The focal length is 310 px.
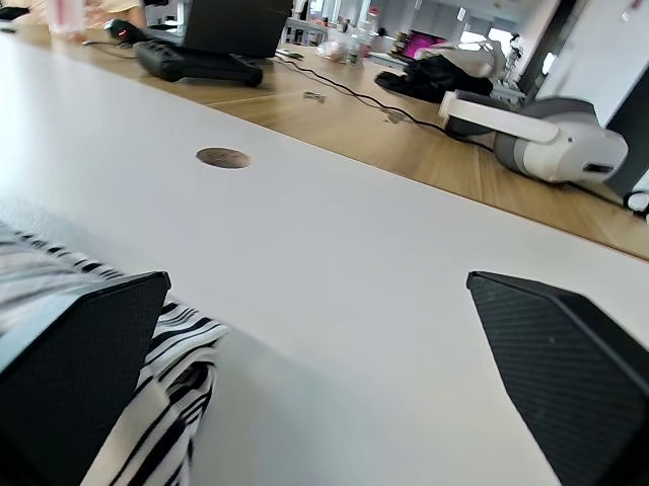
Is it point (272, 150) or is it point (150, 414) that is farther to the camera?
point (272, 150)

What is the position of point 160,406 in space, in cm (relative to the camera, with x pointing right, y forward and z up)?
(-5.6, 10.7, -5.0)

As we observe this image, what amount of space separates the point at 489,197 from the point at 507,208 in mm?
26

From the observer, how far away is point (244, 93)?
567mm

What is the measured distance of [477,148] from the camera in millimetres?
569

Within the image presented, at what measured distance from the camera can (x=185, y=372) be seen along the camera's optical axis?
4.86 inches

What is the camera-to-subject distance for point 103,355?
71 mm

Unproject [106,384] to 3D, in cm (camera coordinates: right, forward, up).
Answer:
(-5.0, 7.2, -2.9)

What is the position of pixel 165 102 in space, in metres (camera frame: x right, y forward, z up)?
(-0.221, 0.438, 0.226)

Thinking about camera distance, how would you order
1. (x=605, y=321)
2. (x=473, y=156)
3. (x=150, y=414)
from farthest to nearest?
1. (x=473, y=156)
2. (x=150, y=414)
3. (x=605, y=321)

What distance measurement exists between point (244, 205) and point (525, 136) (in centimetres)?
40.4

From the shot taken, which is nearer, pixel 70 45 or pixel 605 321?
pixel 605 321

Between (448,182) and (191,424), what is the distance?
1.274 ft

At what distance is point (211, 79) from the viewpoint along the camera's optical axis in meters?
0.597

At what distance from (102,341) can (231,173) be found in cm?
25.7

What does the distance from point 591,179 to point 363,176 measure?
1.091 ft

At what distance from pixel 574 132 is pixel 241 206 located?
1.412 ft

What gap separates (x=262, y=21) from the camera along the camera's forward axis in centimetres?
79.7

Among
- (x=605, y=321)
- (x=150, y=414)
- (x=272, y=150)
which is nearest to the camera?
(x=605, y=321)

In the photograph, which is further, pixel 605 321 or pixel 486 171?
pixel 486 171

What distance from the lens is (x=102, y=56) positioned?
595 millimetres

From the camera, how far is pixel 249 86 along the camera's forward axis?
0.609 meters

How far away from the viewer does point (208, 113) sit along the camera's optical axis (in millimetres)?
430
